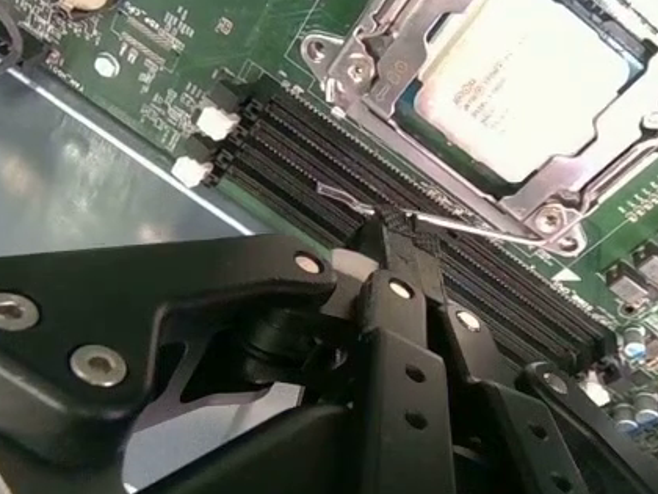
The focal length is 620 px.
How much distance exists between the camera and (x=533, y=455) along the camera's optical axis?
84 millimetres

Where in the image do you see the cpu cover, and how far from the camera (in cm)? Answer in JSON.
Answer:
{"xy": [387, 55], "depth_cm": 16.4}

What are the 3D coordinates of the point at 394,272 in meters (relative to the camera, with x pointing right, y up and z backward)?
(0.013, -0.005, -0.125)

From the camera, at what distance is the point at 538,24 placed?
14.8cm

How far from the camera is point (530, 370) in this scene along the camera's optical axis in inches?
4.61

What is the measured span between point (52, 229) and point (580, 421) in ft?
0.471

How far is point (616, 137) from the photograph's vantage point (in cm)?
15.9

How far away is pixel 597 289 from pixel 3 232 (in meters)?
0.174

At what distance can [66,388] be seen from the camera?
0.066 meters

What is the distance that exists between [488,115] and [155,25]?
0.100 meters

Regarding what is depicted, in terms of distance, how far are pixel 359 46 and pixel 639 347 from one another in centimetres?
12.7

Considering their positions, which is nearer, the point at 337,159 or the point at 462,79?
the point at 462,79

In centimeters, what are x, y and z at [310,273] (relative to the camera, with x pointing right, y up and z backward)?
(-0.3, -0.5, -11.0)

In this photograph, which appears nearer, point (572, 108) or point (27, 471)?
point (27, 471)

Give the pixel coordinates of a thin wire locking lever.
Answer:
(466, 228)

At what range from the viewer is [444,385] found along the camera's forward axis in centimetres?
9.2

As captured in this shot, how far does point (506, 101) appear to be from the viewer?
0.161m

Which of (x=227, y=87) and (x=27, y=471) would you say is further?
(x=227, y=87)

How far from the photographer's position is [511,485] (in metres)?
0.081
